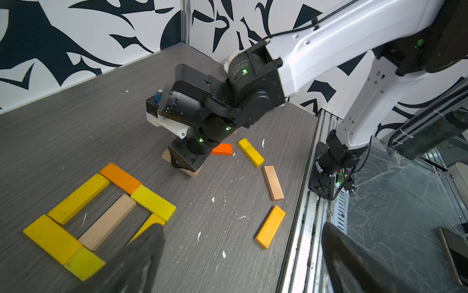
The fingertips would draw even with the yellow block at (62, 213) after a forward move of 0.142m.
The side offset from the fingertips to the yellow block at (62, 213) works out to 0.312m to the left.
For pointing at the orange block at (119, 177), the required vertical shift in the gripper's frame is down.
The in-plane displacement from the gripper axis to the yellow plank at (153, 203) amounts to 0.174m to the left and 0.170m down.
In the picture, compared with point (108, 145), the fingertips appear lower.
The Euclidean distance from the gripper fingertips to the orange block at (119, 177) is 0.361m.
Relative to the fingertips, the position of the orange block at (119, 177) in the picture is higher.
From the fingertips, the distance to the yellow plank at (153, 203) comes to 0.305m.
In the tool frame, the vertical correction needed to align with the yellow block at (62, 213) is 0.149m down.
